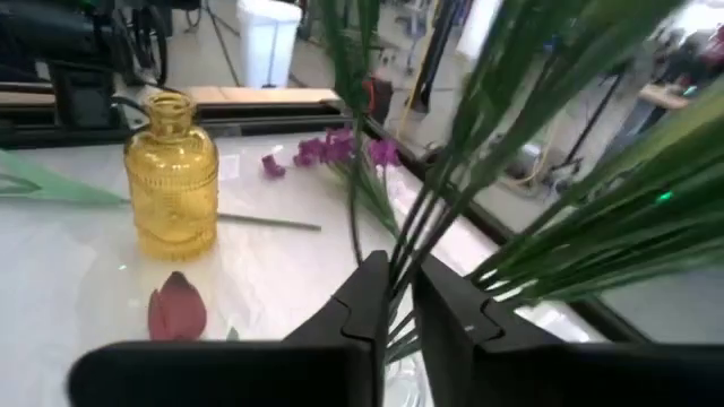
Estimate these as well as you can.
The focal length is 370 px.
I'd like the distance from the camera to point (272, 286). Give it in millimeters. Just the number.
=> 311
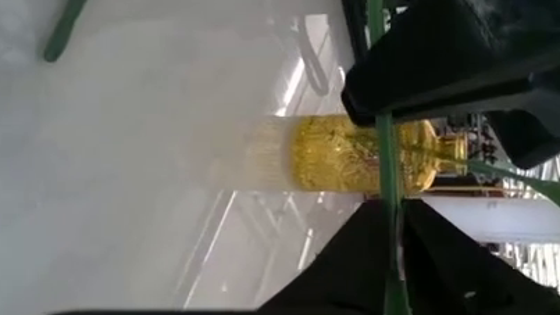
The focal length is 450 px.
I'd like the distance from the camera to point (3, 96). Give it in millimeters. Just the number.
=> 146
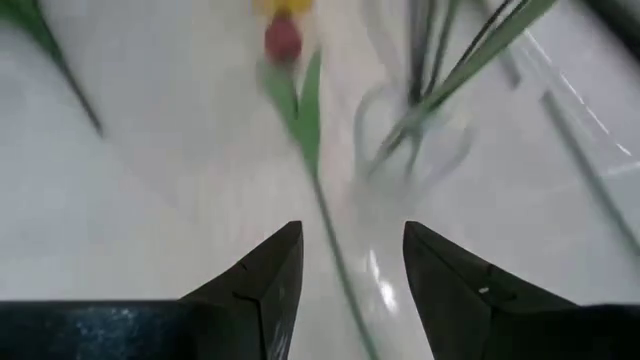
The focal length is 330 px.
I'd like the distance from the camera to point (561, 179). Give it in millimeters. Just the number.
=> 269
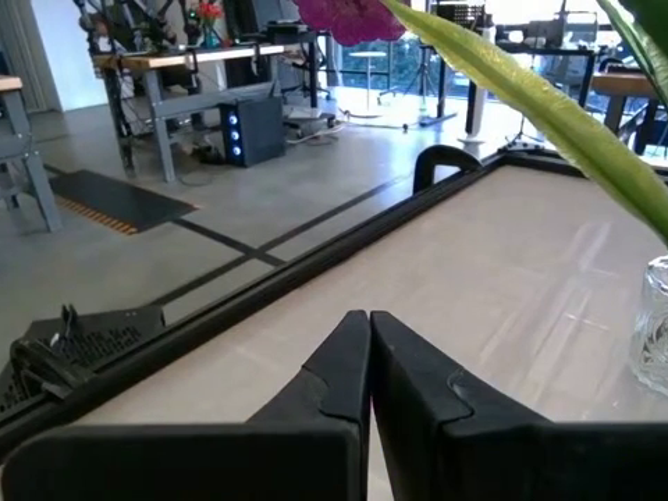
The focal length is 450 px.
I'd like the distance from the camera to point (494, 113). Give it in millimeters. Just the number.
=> 3691
